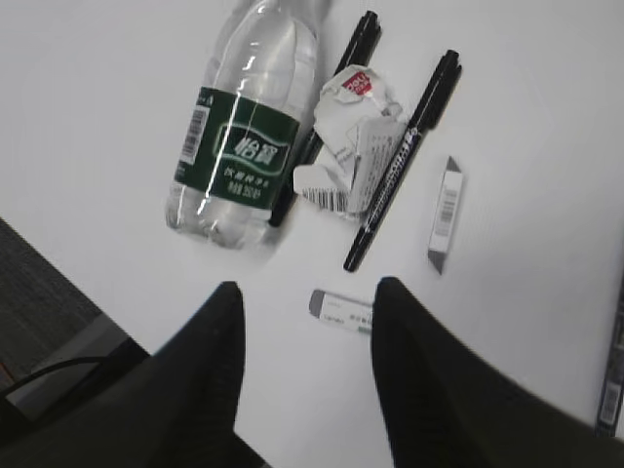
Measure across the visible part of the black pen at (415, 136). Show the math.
Actual span ≈ 13.9 cm
Edge pixels: (349, 270), (457, 53)
Apparent span = √((457 − 349)² + (270 − 53)²) = 242 px
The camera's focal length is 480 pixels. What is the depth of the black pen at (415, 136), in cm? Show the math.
Distance = focal length × actual span / apparent span = 480 × 13.9 / 242 = 27.6 cm
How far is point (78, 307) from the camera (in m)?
1.23
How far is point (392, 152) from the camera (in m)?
0.27
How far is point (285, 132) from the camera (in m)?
0.26
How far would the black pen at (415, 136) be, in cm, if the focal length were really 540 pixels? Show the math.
Distance = focal length × actual span / apparent span = 540 × 13.9 / 242 = 31.0 cm
